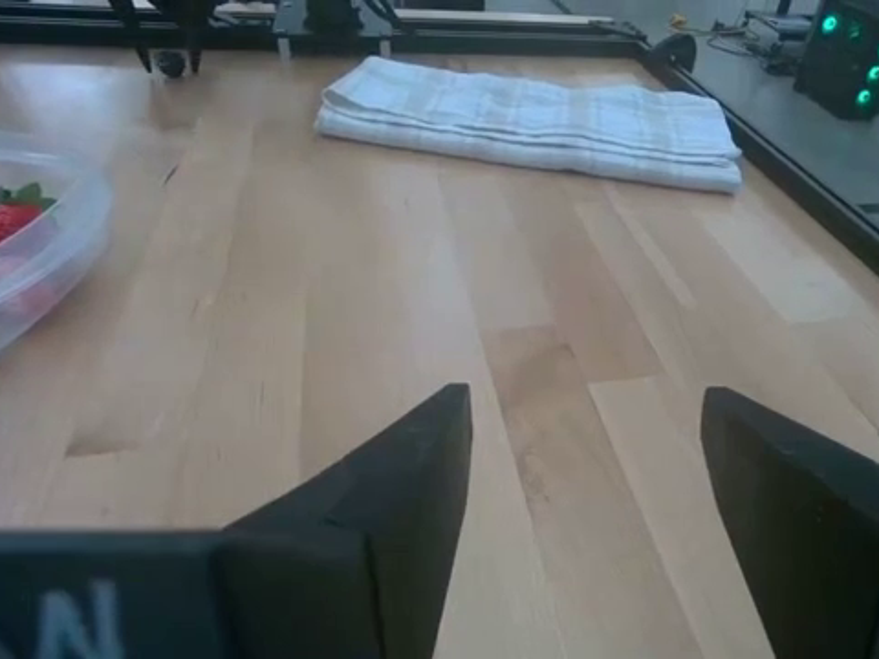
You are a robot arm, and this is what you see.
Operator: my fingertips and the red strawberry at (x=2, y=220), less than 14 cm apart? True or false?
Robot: false
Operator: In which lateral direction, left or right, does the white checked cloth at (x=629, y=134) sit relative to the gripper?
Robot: right
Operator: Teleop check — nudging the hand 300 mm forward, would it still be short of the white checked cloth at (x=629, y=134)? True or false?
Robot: true
